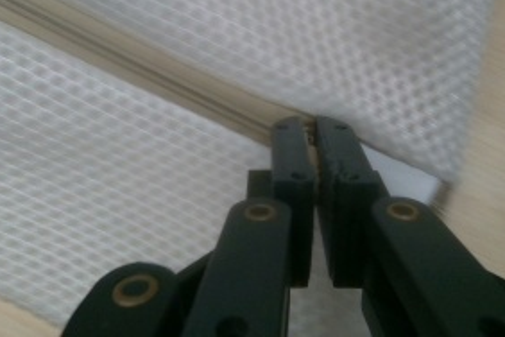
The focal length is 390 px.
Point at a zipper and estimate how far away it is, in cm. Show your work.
Location: (97, 42)
Endpoints: (80, 57), (98, 19)
Apparent span = sqrt((98 - 80)**2 + (57 - 19)**2) = 42 px
Physical span ~ 1.3 cm
Depth = focal length * physical span / apparent span = 390 * 1.3 / 42 = 12.1 cm
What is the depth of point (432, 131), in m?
0.102
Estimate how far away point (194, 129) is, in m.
0.109
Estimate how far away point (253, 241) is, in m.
0.064
